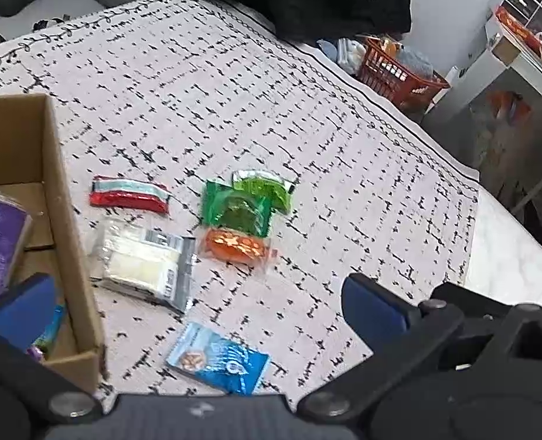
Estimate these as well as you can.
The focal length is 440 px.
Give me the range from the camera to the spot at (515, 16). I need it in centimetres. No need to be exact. 79 centimetres.
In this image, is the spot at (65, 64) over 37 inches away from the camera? No.
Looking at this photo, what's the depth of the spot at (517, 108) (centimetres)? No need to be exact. 91 centimetres.
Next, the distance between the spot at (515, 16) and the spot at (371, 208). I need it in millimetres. 665 millimetres.
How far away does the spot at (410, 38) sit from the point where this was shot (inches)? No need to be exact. 41 inches.
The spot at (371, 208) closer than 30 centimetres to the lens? No.
